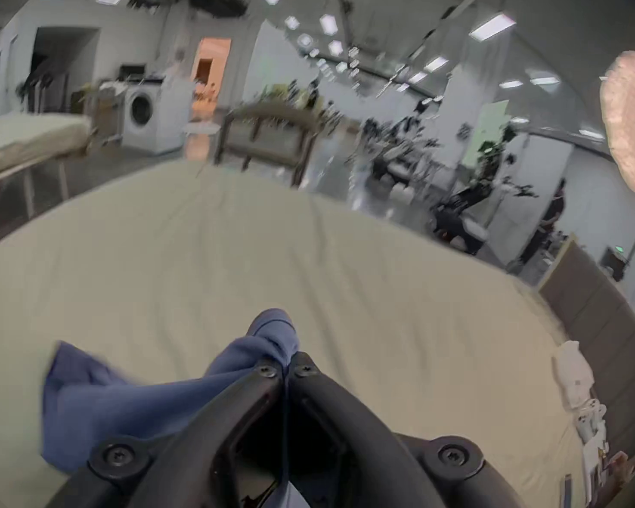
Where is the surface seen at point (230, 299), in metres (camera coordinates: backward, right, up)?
(-0.393, -0.147, -0.079)

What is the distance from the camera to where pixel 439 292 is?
0.64 meters

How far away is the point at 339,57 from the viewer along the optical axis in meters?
5.61

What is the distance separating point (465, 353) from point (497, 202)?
3570mm

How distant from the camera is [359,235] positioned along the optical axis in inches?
30.12

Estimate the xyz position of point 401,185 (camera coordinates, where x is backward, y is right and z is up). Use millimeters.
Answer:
(-3355, 1245, 976)

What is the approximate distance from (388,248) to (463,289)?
285mm

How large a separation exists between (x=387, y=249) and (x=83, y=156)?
1630 mm

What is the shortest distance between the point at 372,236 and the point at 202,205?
530 mm

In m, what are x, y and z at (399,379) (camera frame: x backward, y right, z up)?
(-0.369, 0.145, -0.211)

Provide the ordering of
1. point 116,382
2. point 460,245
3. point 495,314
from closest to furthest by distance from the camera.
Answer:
point 116,382 < point 495,314 < point 460,245

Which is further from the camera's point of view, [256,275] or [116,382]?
[256,275]

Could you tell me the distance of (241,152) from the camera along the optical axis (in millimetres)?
1397

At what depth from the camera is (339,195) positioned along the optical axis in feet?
8.87

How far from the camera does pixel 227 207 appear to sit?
0.65 m

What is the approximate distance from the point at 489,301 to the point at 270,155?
1.36 metres

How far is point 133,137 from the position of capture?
1928 millimetres

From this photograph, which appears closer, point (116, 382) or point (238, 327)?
point (116, 382)

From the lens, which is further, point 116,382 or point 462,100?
point 462,100

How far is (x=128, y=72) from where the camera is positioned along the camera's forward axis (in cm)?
391.5

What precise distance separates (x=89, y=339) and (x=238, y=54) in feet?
25.14

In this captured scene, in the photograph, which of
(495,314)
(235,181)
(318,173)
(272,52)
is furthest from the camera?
(272,52)

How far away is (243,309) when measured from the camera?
38.6 cm
